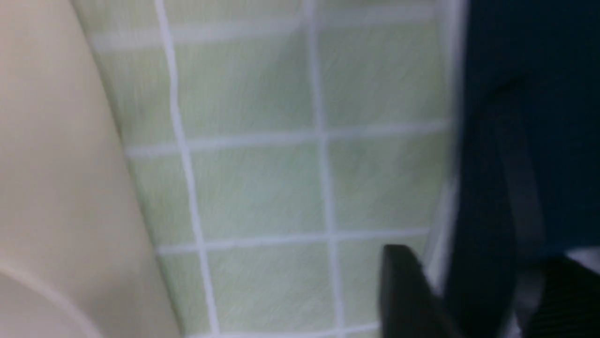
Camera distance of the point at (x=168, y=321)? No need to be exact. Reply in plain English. The point at (x=168, y=321) sits about 15 centimeters away.
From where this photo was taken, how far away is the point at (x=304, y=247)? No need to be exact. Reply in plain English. Maybe 15 centimeters.
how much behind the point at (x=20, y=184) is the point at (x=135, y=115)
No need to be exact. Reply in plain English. It's 4 centimeters deeper.
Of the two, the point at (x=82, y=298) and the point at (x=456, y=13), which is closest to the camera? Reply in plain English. The point at (x=82, y=298) is closest.
